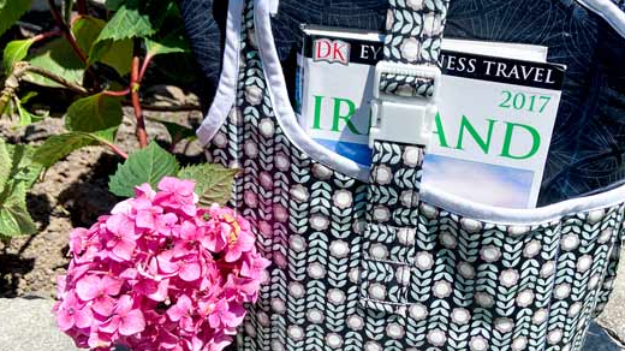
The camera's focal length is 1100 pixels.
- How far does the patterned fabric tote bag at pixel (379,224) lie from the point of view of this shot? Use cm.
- 55.1 cm
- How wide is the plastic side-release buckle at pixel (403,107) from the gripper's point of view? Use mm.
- 31 mm
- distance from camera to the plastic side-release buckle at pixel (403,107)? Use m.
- 0.521 m
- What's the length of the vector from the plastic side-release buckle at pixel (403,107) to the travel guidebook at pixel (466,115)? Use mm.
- 33 mm
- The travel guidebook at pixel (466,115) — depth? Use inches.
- 20.9 in
